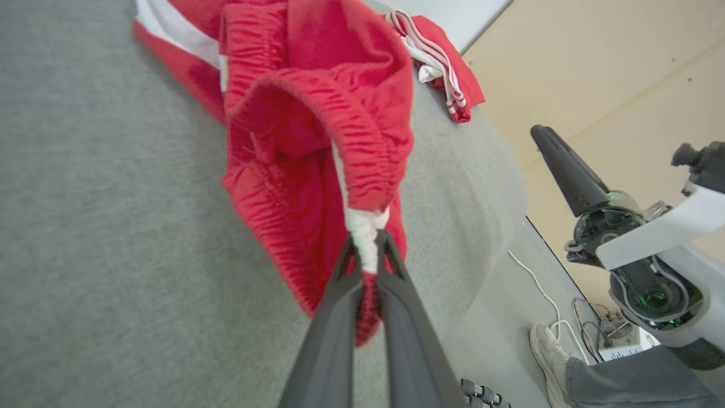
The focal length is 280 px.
> How far does the camera sit from the surface at x=321, y=52?
(A) 7.1 cm (B) 12.9 cm
B
> Along the viewing direction, how far away is the surface at x=419, y=226?
(A) 22.4 cm (B) 10.5 cm
A
> how far between the surface at x=465, y=216 and the surface at x=473, y=329
(A) 64.6 cm (B) 133.9 cm (C) 31.2 cm
A
